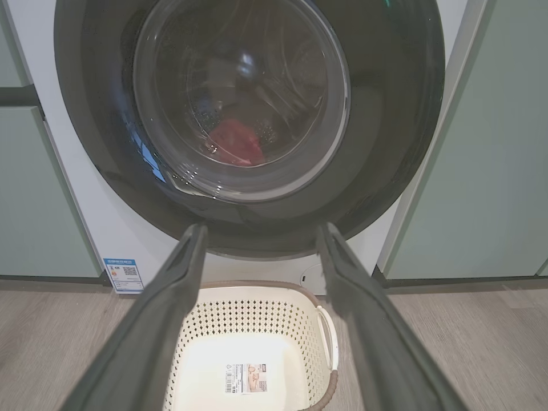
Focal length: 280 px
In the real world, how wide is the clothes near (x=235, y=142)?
2.5 inches.
